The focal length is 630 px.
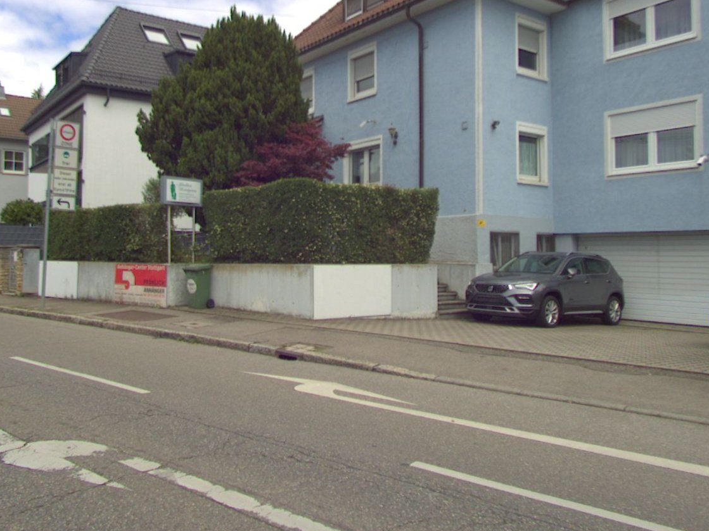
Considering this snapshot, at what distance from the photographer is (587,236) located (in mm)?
16841

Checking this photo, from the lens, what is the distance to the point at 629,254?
16.0 meters

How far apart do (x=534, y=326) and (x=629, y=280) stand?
680 centimetres

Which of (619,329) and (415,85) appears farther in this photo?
(415,85)

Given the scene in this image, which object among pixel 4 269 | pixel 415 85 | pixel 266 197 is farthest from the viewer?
pixel 4 269

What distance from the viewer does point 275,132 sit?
15239 millimetres

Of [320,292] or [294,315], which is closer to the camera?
[294,315]

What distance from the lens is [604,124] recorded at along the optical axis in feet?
52.4

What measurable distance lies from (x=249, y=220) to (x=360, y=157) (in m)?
6.98

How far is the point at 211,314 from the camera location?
36.4 ft

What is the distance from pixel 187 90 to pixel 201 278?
17.0 ft

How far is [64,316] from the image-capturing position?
11.4 metres

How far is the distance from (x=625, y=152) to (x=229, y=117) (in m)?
9.66

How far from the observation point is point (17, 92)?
39898 mm

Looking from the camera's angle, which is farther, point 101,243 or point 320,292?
point 101,243

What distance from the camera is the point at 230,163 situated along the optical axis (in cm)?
1435

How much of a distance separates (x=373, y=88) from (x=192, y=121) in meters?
5.80

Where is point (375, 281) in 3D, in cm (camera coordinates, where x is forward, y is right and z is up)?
(1287, 40, -32)

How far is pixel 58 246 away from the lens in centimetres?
1621

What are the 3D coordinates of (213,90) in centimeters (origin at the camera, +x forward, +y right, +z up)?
(1451, -334, 403)

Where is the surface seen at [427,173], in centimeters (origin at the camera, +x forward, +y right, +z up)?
(1647, 187, 231)

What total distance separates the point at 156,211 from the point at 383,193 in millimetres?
5066

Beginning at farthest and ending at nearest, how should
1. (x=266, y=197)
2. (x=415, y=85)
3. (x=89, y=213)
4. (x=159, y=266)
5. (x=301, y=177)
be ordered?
(x=415, y=85), (x=89, y=213), (x=159, y=266), (x=266, y=197), (x=301, y=177)
